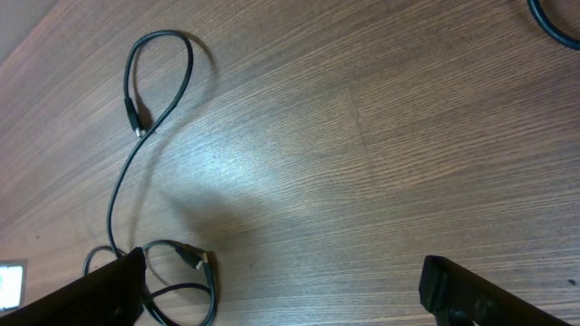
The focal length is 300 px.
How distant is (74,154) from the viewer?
0.446 m

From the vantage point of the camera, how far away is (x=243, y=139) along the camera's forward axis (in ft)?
1.050

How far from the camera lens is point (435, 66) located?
0.236m

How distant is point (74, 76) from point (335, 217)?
1.373 feet

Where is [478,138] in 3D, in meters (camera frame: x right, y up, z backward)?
(0.152, 0.019, -0.231)

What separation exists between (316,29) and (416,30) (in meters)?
0.086

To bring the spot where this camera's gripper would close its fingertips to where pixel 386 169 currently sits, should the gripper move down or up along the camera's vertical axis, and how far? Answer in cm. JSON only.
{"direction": "up", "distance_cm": 2.8}

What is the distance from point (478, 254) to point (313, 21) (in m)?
0.249

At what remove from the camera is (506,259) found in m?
0.235

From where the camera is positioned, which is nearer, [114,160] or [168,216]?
[168,216]

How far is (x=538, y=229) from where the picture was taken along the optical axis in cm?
22.4

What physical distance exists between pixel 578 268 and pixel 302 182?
0.739 feet

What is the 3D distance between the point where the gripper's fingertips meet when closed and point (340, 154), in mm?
195

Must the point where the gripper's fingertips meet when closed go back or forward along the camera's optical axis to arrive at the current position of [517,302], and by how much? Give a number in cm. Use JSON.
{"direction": "back", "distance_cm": 3.1}

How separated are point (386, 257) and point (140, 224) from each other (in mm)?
326

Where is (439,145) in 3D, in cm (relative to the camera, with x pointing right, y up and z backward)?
(12.7, 1.4, -24.3)

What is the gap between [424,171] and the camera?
251 mm

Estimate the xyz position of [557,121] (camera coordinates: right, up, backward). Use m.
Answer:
(0.196, 0.029, -0.210)

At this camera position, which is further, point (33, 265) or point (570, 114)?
point (33, 265)

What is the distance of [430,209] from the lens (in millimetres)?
254

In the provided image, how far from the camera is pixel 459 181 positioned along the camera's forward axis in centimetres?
24.1

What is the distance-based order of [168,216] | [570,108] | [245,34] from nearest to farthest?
[570,108] → [245,34] → [168,216]

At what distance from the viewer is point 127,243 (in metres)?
0.424

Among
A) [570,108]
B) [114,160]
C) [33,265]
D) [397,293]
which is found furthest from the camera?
[33,265]

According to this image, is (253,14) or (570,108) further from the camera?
(253,14)

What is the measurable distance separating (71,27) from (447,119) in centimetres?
49.1

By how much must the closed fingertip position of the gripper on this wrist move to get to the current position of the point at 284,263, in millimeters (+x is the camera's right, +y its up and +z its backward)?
(-3, -75, -226)
